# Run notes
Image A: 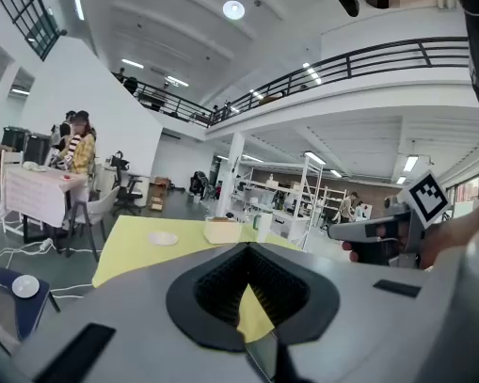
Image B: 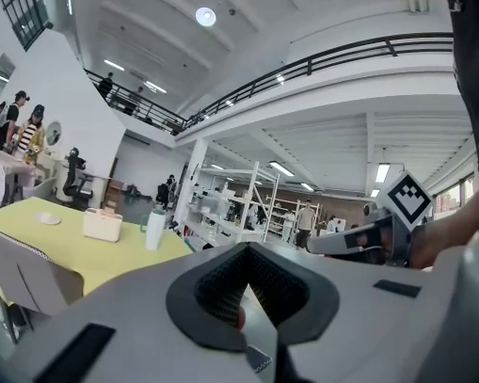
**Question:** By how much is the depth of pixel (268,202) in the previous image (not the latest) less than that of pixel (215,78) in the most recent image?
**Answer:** 5.0 ft.

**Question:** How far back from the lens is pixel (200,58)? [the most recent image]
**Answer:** 14.1 ft.

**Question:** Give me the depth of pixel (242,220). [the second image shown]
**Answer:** 6.2 ft.

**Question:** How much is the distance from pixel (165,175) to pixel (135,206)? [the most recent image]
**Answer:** 7.9 ft.

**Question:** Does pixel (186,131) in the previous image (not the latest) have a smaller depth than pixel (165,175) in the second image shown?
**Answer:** Yes.

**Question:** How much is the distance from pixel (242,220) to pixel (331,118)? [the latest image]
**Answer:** 6.6 ft.

